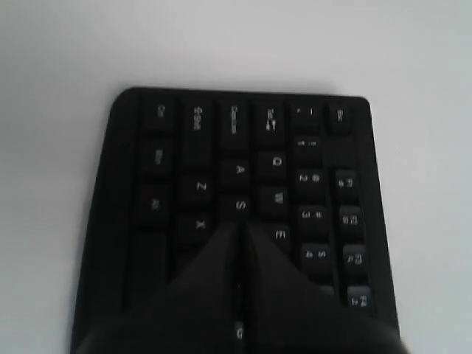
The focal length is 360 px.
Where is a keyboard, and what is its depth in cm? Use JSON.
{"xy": [194, 160], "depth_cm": 17.8}
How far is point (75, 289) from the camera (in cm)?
17.1
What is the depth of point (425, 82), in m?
0.236
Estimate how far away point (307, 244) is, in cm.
17.2
